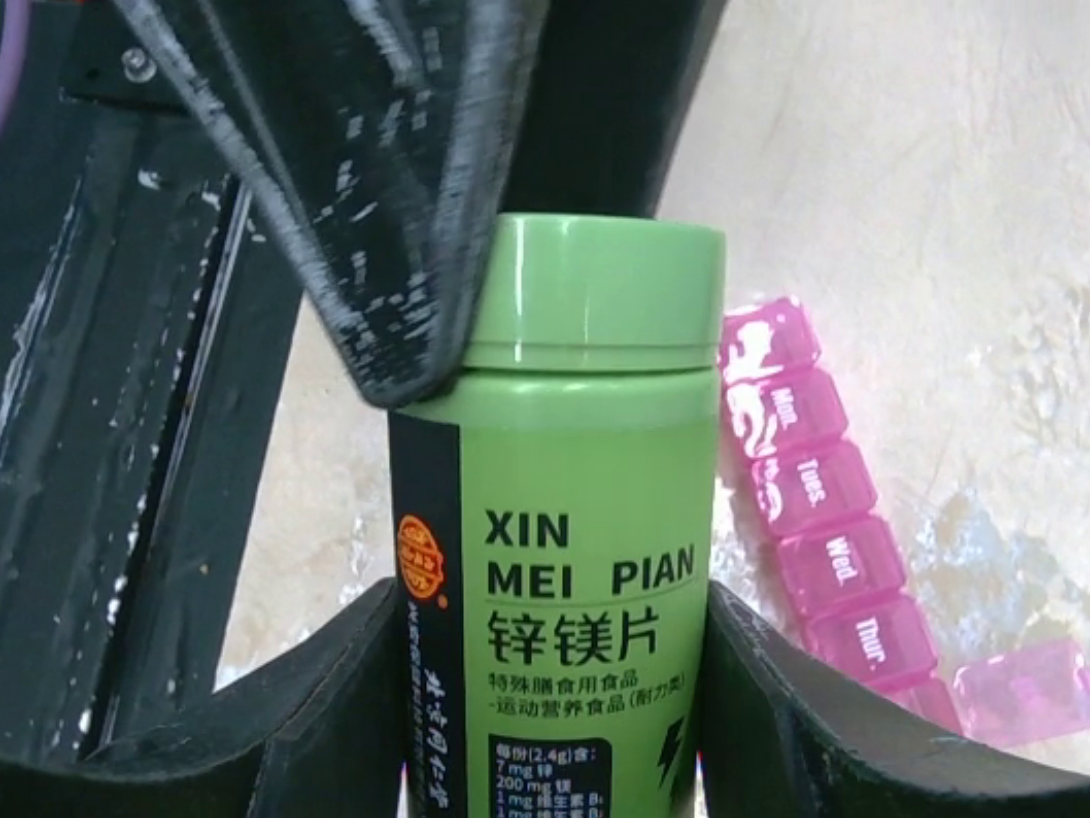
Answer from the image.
Q: Before I do anything, I need to know how wide the green bottle cap at 584,293 is.
A: 18 millimeters
Q: How far into the scene is the green bottle cap at 584,293, counting from the camera?
A: 95 millimeters
Q: Please identify which of the green pill bottle at 553,487 and the pink pill organiser at 786,421 is nearest the camera.
A: The green pill bottle
